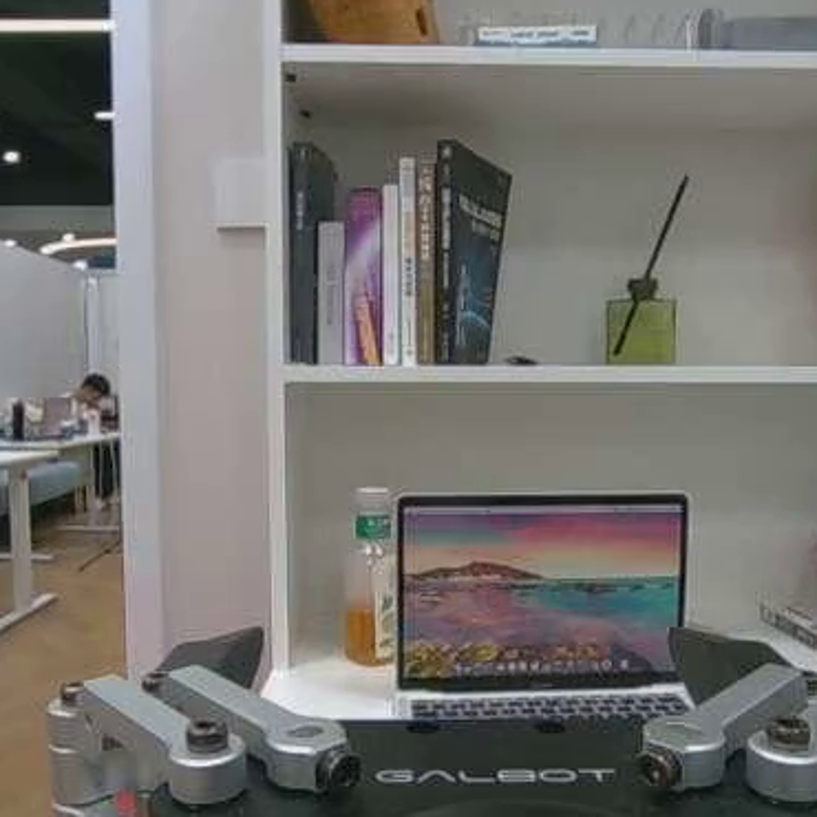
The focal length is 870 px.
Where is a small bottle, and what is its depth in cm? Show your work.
Location: (372, 564)
Edges: (369, 489), (369, 663)
Span in pixels = 663 − 489 = 174 px
Real span ≈ 20.1 cm
Depth = focal length × real span / span in pixels = 870 × 20.1 / 174 = 100.5 cm
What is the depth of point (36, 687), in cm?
293.1
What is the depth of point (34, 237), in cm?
613.7
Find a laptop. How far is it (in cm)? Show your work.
Location: (539, 603)
Edges: (398, 606), (683, 606)
Span in pixels = 683 − 398 = 285 px
Real span ≈ 29.5 cm
Depth = focal length × real span / span in pixels = 870 × 29.5 / 285 = 90.1 cm
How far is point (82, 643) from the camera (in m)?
3.530
